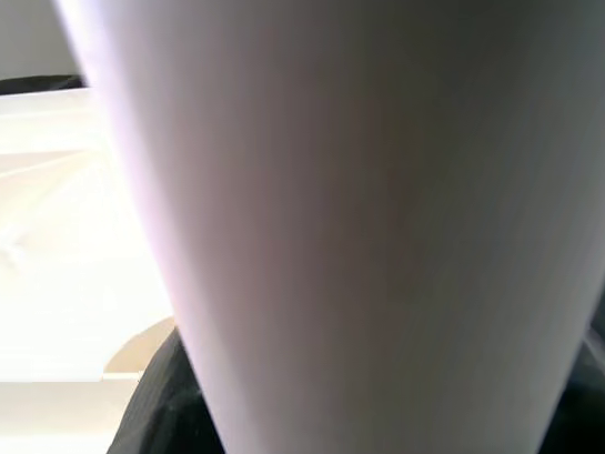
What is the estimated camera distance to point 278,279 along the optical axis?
0.05 metres

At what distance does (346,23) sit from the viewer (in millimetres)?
39

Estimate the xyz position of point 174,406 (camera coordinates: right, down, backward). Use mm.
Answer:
(-17, 24, -62)

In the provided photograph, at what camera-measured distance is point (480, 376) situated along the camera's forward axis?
0.186 feet

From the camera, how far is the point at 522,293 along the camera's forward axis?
5.1 centimetres

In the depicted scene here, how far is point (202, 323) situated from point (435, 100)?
41mm

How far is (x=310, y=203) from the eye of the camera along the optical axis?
46 mm

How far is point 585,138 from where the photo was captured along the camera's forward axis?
0.145ft

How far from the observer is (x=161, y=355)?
0.07 metres

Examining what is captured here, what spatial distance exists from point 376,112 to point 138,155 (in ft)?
0.10

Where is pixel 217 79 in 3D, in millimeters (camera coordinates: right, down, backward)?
(-8, -15, -44)

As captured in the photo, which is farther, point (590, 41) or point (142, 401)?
point (142, 401)

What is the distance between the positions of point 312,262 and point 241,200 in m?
0.01

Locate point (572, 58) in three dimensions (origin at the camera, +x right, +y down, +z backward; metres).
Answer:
(0.025, -0.016, -0.040)

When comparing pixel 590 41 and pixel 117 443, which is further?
pixel 117 443

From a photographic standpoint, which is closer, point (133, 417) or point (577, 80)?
point (577, 80)

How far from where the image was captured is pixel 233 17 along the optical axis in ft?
0.13

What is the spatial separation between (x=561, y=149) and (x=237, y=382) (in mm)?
49

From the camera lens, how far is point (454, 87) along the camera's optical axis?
0.04m
